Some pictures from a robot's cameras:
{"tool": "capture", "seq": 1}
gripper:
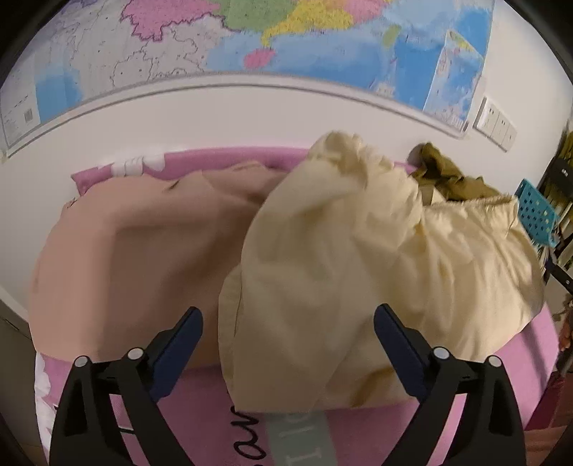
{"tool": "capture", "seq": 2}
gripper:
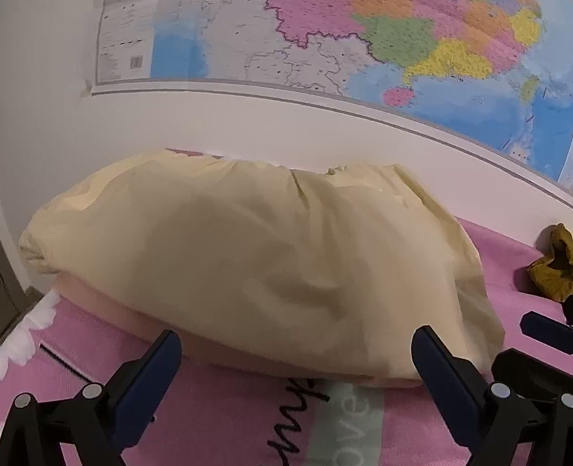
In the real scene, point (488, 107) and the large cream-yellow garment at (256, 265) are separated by 0.349 meters, point to point.
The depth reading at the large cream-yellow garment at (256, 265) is 0.165 meters.
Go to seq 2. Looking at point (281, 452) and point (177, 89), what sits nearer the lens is point (281, 452).
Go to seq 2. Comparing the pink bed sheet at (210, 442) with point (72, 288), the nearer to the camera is the pink bed sheet at (210, 442).
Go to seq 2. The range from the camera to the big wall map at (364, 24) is 0.270 meters.
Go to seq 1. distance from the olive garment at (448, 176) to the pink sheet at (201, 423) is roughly 0.501 meters
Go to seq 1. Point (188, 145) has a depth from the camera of 0.275 meters.
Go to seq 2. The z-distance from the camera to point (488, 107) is 0.274 meters.
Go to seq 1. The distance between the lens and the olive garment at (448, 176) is 0.317 meters.
